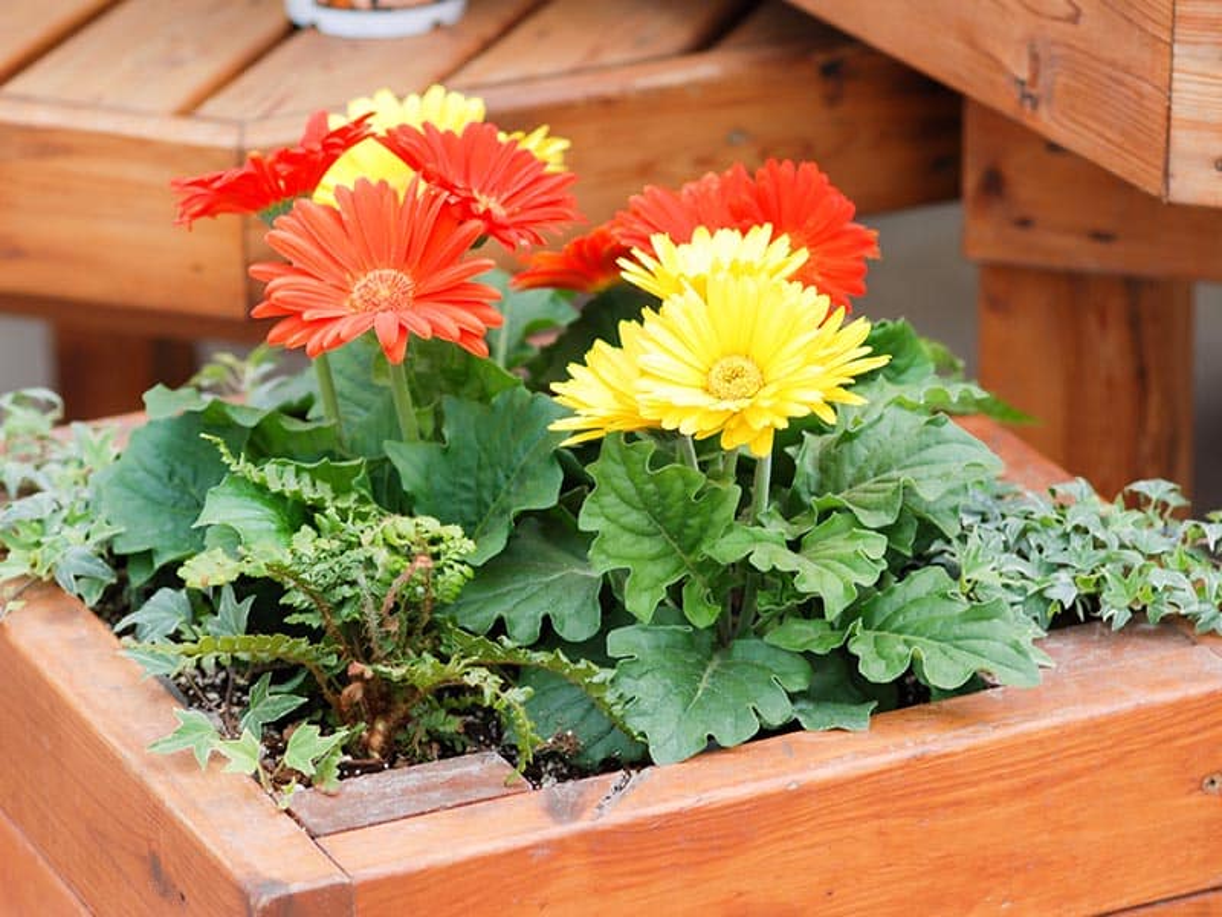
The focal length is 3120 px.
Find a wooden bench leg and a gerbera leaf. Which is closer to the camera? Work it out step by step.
Wooden bench leg: pixel (1092, 369), depth ≈ 166.3 cm
Gerbera leaf: pixel (891, 466), depth ≈ 118.6 cm
Compare the depths: 118.6 < 166.3
Answer: gerbera leaf
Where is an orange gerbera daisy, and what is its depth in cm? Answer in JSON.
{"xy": [764, 205], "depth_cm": 122.4}
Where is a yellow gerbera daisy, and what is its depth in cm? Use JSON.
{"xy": [417, 115], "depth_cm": 126.6}
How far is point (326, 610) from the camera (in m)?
1.135
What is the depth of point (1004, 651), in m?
1.118
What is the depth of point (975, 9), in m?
1.442
